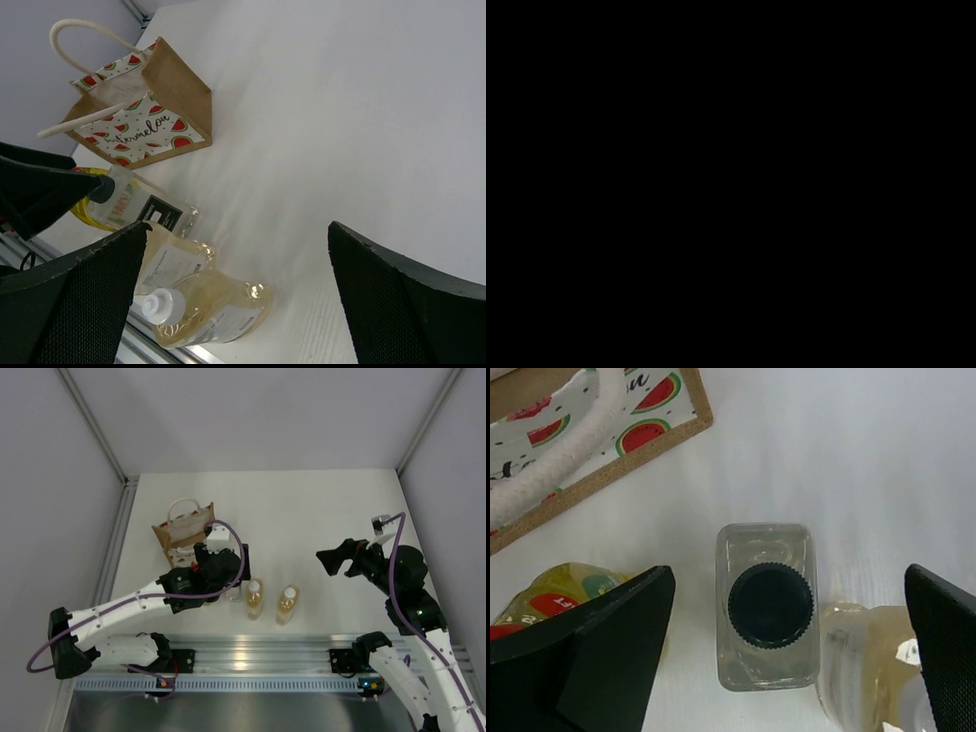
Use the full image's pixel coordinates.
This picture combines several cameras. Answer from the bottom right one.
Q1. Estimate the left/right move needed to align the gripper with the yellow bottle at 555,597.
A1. Left: 102 mm.

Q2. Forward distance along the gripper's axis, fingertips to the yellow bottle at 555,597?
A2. 7 mm.

